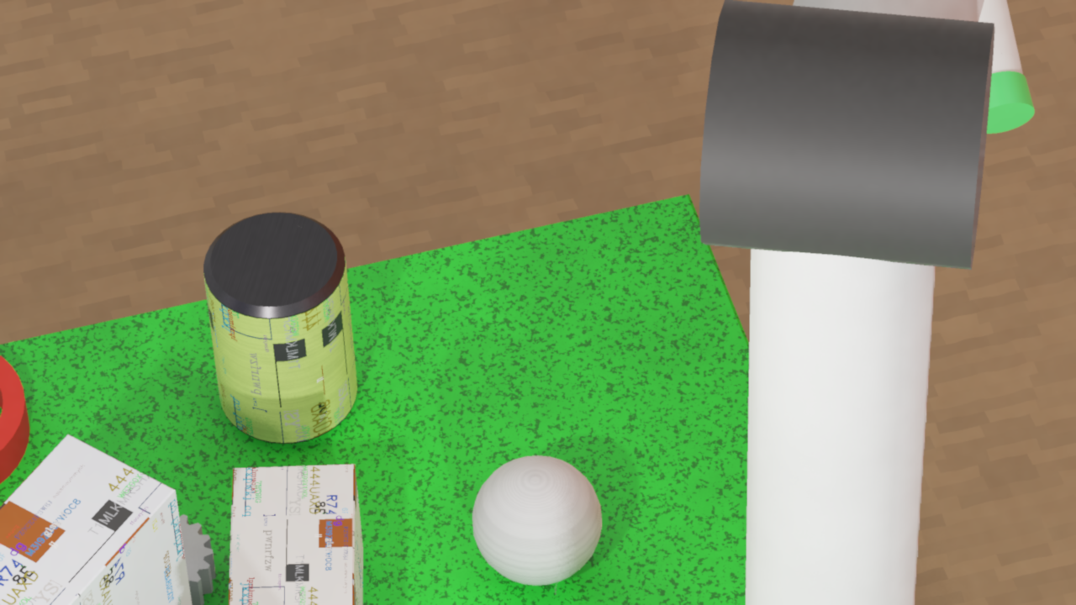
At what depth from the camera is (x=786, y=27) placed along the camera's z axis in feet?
5.087

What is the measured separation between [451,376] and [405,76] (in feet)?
3.517

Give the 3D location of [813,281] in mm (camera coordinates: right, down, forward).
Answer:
(102, -8, 1588)

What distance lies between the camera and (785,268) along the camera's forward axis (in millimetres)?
1592

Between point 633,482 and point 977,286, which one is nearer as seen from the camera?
point 633,482

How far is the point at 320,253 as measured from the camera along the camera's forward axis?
7.336 ft

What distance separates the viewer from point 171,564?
208.2 centimetres

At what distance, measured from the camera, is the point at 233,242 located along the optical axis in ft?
7.359

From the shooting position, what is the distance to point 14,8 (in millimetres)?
3433

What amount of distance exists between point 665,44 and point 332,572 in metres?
1.301

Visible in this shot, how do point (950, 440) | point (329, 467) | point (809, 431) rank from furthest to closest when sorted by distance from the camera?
point (950, 440) > point (329, 467) > point (809, 431)

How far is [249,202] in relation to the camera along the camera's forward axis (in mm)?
3286

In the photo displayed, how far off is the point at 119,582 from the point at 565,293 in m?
0.407

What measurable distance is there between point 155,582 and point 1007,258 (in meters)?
1.281

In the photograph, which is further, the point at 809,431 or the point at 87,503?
the point at 87,503

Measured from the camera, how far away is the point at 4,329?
320.8 centimetres

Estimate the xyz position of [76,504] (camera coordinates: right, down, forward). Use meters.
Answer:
(-0.219, 0.096, 2.047)
